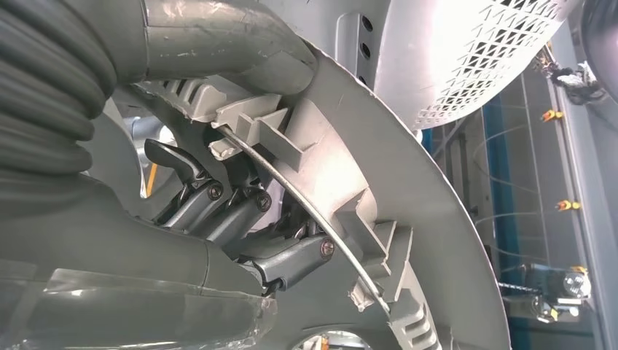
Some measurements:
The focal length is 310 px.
- What distance separates pixel <392, 95> from the camera? A rough figure will do.
- 8 inches
- Find the depth of pixel <484, 89>. A rough figure will do.
- 9 inches
- Pixel <392, 95> is how far from pixel <484, 89>? A rough figure will do.
- 3 inches
